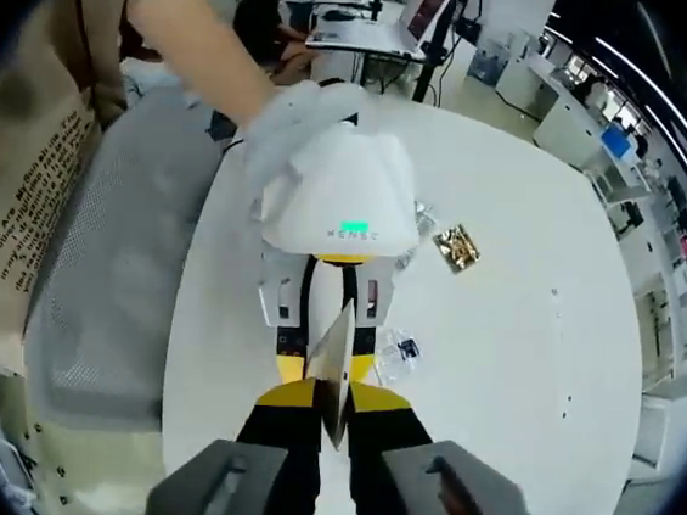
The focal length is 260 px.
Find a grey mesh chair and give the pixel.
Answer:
(108,294)

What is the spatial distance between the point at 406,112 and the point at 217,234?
479mm

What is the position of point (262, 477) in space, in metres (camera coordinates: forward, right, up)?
(0.042, -0.019, -0.052)

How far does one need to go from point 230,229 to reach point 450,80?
7.251 ft

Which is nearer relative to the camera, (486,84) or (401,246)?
(401,246)

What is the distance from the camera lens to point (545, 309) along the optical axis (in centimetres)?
33.2

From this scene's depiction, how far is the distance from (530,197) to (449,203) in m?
0.259

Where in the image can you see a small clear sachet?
[398, 348]

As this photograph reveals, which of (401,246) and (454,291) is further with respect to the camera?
(454,291)

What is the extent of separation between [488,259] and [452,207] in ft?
0.338

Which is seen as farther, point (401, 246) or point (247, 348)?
point (247, 348)

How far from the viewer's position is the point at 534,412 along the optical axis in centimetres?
25.2

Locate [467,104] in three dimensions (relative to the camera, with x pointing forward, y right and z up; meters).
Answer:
(2.128, 1.318, 1.636)

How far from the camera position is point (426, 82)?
0.623 meters

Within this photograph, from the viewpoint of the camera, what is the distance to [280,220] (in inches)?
3.62

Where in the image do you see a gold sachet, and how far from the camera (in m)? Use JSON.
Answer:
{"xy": [455, 247], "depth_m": 0.355}

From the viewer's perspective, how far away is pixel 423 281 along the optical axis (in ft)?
1.060

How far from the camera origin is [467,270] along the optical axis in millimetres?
340

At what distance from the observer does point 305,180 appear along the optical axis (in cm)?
8.6

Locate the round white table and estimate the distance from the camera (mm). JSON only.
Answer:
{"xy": [522, 342], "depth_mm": 301}

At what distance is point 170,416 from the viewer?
0.665 ft
